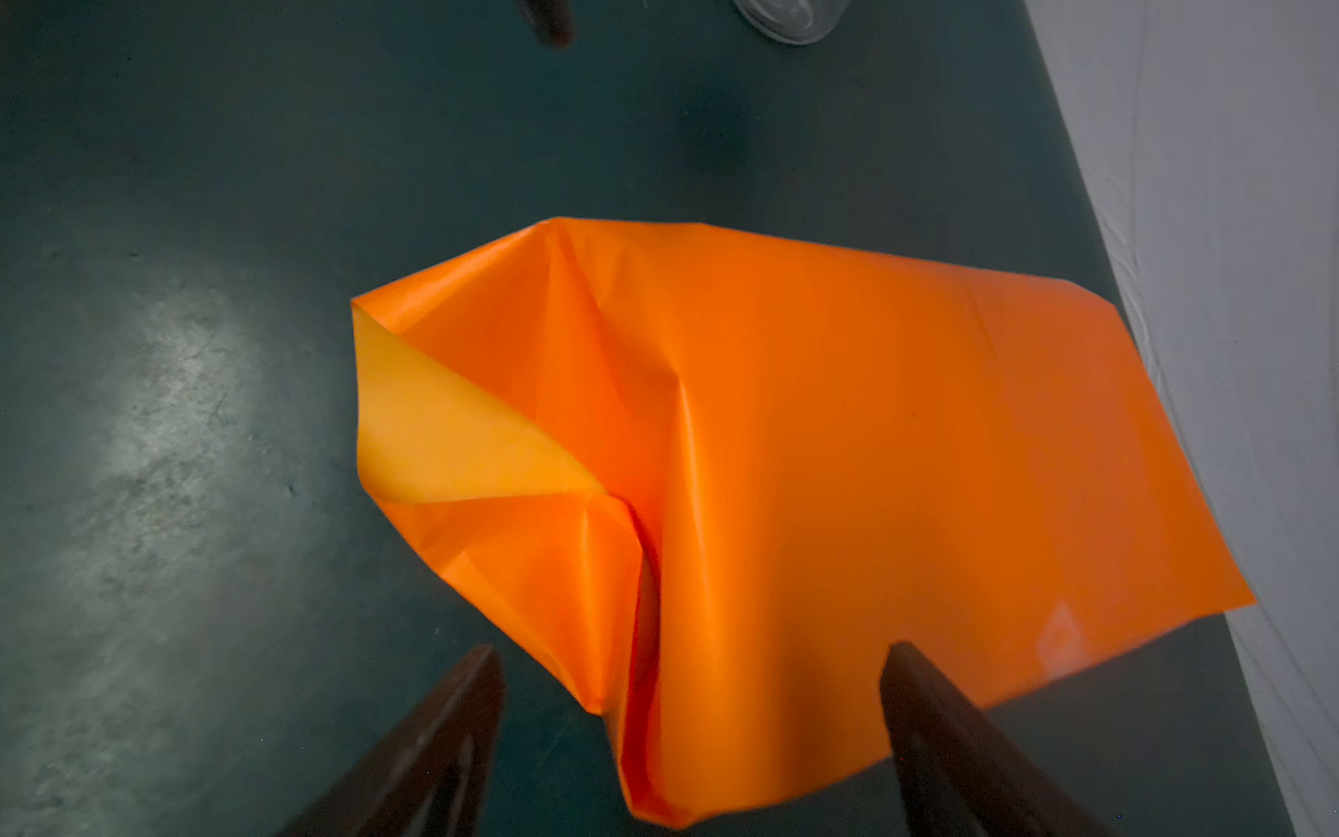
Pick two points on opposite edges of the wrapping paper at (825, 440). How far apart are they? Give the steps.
True size ≈ 29.3 cm
Edges: (464, 596), (1117, 315)
Size in the image = √((1117 - 464)² + (596 - 315)²) = 711 px
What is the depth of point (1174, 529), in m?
0.182
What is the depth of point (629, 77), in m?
0.260
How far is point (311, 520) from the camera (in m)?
0.152
